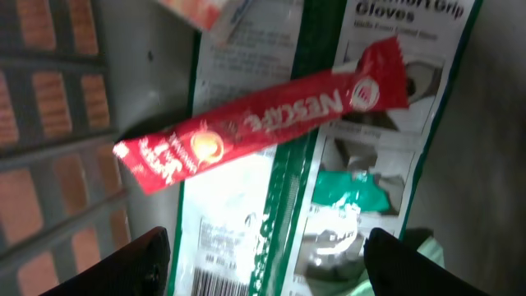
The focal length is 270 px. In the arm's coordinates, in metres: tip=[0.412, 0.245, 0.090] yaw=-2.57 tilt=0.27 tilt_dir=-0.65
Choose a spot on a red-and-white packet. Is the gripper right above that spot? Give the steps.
Red-and-white packet: at (273, 115)
Where the gripper would land: (273, 188)
Error right in the image ≈ 0.000 m
Error up in the image ≈ 0.042 m
Image right, in the arm's axes = (cos(yaw), sin(yaw)) = (cos(-2.57), sin(-2.57)) = (-0.841, -0.541)
Image up, in the arm's axes = (-sin(yaw), cos(yaw)) = (0.541, -0.841)
Move = error right × image right + error up × image up = 0.000 × (-0.841, -0.541) + 0.042 × (0.541, -0.841) = (0.023, -0.035) m
Target = tip + move = (0.412, 0.245) + (0.023, -0.035) = (0.435, 0.210) m
Distance to move = √(0.023² + (-0.035)²) = 0.042 m
Lined up (within 0.02 m)? 0.042 ≥ 0.02, so no
